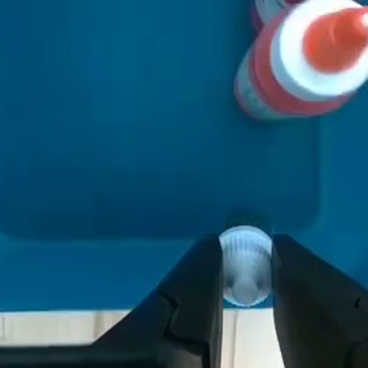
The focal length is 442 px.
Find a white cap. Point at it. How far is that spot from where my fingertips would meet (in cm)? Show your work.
Where the fingertips would meet: at (244, 249), depth ≈ 10.9 cm
White cap: at (242, 262), depth ≈ 10.5 cm
Forward = object depth - fingertip depth = 10.5 - 10.9 = -0.4 cm
Right of the fingertips ≈ -0.1 cm
Down from the fingertips ≈ 0.2 cm
Total distance = √(forward² + right² + down²) = √((-0.4)² + (-0.1)² + 0.2²) = 0.5 cm
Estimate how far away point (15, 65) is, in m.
0.214
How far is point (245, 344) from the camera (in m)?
0.227
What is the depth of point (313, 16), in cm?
11.5
